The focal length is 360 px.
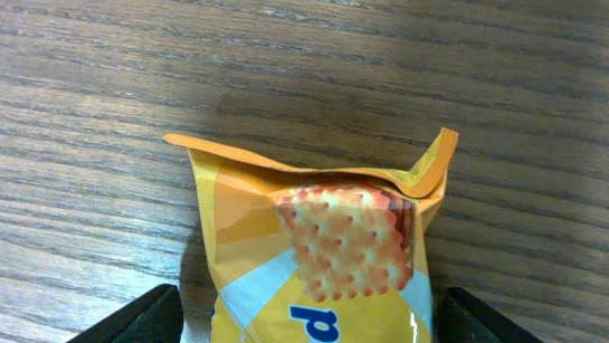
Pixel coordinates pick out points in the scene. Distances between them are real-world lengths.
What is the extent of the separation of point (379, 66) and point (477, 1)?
0.094 feet

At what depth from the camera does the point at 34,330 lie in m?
0.11

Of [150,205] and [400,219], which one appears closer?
[400,219]

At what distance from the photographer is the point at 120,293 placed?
103mm

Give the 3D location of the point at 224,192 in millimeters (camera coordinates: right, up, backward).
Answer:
(-16, -4, -71)

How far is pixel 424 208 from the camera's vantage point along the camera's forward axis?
0.217ft

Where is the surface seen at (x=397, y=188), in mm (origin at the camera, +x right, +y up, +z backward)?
(17, -3, -68)

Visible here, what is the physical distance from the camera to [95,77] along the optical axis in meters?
0.10

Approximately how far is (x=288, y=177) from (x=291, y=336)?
32 mm

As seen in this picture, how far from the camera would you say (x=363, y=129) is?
94 millimetres

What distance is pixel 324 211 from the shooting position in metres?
0.07

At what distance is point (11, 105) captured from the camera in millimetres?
101

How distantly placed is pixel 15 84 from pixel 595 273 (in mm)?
165

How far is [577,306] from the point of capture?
0.312 feet

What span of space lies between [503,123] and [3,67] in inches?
5.31

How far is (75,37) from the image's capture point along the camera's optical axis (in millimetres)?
98

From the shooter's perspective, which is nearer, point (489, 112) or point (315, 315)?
point (315, 315)

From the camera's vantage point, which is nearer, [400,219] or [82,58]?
[400,219]

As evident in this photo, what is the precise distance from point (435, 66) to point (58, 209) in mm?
110

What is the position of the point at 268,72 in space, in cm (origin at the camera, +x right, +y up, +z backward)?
(-0.9, 2.6, -9.5)
